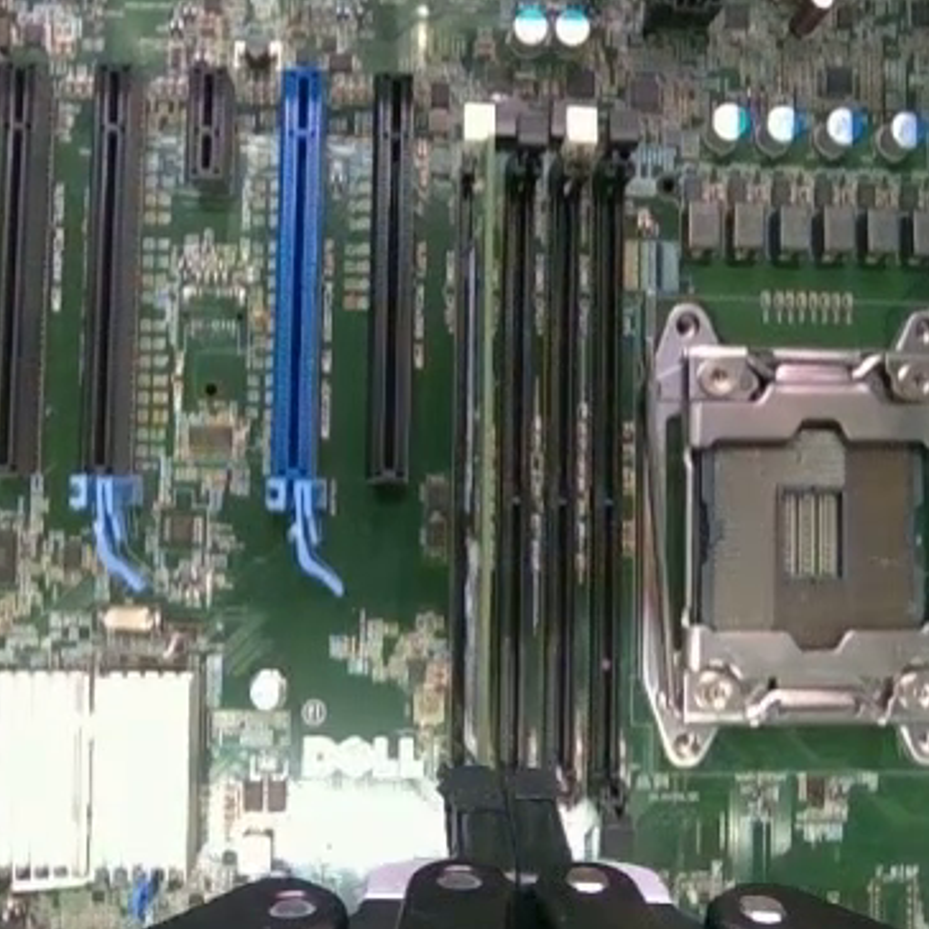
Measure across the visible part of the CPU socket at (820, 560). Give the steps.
Real span ≈ 8.4 cm
Endpoints: (820, 350), (820, 723)
Span in pixels = 723 − 350 = 373 px
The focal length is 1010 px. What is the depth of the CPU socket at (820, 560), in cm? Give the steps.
Distance = focal length × real span / span in pixels = 1010 × 8.4 / 373 = 22.7 cm
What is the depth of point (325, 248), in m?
0.228
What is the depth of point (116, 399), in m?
0.222
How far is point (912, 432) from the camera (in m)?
0.225
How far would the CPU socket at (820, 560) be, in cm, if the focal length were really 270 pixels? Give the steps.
Distance = focal length × real span / span in pixels = 270 × 8.4 / 373 = 6.1 cm
